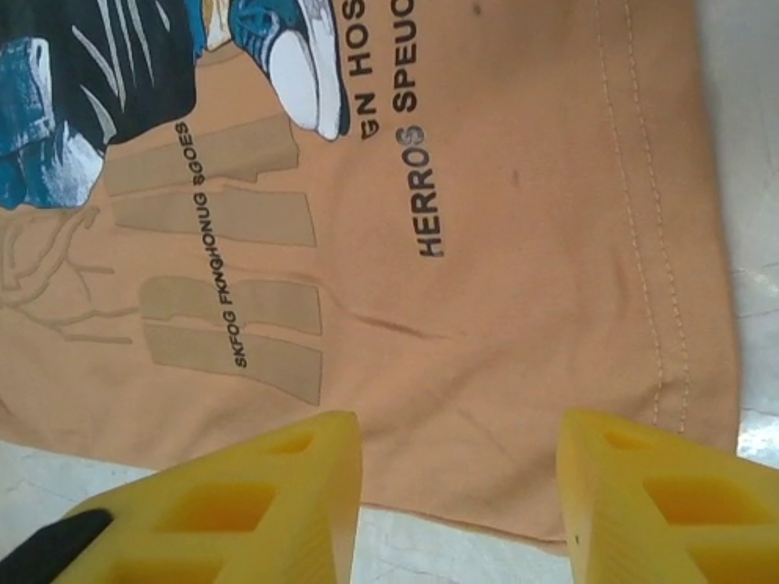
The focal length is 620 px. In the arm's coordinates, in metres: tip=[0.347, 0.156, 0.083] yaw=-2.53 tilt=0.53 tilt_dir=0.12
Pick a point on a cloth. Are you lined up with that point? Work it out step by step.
Cloth: pixel (493, 258)
Going straight down, the gripper lands at: (584, 293)
Gap right in the picture ≈ -0.025 m
Gap up in the picture ≈ 0.006 m
Picture right, in the arm's axes = (cos(yaw), sin(yaw)) = (cos(-2.53), sin(-2.53)) = (-0.819, -0.574)
Picture up, in the arm's axes = (-sin(yaw), cos(yaw)) = (0.574, -0.819)
Move = gap right × picture right + gap up × picture up = -0.025 × (-0.819, -0.574) + 0.006 × (0.574, -0.819) = (0.024, 0.009) m
Target = tip + move = (0.347, 0.156) + (0.024, 0.009) = (0.371, 0.165) m
Distance to move = √(0.024² + 0.009²) = 0.026 m
Lined up (within 0.02 m)? 0.026 ≥ 0.02, so no
